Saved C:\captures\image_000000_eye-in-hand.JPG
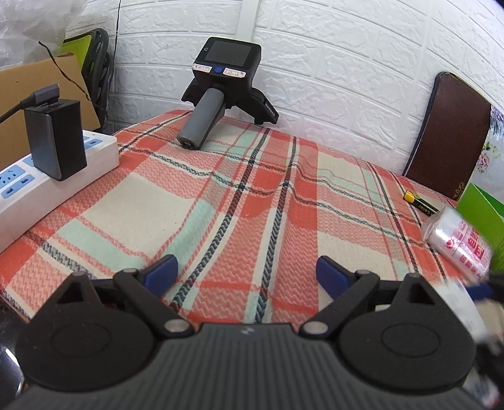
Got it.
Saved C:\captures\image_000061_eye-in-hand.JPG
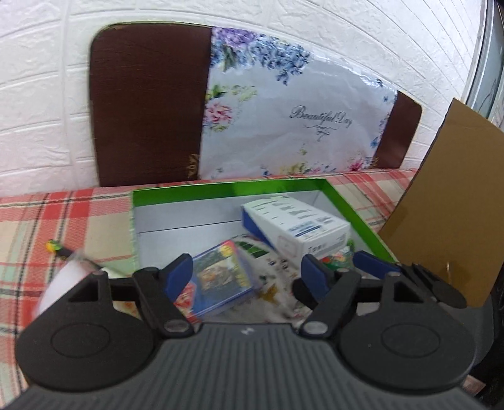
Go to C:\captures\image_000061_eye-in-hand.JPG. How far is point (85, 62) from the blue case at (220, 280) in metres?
0.324 m
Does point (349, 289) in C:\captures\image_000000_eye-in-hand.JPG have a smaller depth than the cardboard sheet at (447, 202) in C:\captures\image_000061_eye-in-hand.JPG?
Yes
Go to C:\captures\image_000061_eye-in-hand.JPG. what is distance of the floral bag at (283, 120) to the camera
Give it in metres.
0.388 m
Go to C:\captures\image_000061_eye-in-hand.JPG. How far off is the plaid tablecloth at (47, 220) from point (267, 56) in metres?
0.403 m
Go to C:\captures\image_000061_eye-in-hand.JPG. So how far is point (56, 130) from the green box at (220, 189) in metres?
0.271 m
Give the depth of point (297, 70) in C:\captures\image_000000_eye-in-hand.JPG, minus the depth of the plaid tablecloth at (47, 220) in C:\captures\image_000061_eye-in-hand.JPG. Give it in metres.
0.126 m
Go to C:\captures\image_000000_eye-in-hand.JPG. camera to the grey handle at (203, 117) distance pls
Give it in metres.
0.281 m
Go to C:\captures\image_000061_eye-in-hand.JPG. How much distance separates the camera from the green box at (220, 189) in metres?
0.279 m
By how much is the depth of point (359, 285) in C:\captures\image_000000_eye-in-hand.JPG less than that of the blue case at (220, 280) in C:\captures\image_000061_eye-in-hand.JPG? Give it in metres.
0.120 m
